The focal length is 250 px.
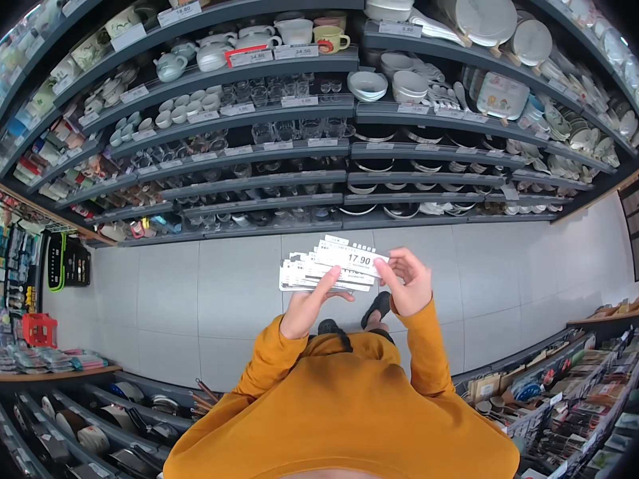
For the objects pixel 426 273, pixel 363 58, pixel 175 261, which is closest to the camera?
pixel 426 273

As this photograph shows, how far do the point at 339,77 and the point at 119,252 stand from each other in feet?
6.890

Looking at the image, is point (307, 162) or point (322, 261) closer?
point (322, 261)

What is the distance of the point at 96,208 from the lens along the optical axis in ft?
3.581

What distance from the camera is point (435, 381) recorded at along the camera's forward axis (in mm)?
331

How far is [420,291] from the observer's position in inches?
12.30

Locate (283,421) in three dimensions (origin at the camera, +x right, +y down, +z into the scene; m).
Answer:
(-0.038, 0.200, 0.213)

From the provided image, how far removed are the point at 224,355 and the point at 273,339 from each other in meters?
1.374

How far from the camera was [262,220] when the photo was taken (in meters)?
1.384

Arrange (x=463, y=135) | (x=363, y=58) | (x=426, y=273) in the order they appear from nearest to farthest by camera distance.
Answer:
(x=426, y=273) < (x=363, y=58) < (x=463, y=135)

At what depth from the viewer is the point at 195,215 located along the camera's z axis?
128.2 centimetres

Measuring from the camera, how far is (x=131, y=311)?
151.2cm

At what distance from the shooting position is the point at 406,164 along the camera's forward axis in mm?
981

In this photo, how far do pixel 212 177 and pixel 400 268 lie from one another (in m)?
0.946

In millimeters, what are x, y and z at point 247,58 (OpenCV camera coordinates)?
(-162, -422, 435)

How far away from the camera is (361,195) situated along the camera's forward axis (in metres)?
1.233

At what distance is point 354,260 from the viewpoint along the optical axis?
0.328 metres

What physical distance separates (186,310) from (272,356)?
1.522 meters

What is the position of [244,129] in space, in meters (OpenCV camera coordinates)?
(-0.285, -0.426, 0.848)

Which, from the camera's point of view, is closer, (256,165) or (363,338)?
(363,338)

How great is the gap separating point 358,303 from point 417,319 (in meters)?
1.106

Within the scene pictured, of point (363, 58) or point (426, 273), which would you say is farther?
point (363, 58)

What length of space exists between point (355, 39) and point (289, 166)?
0.615 metres
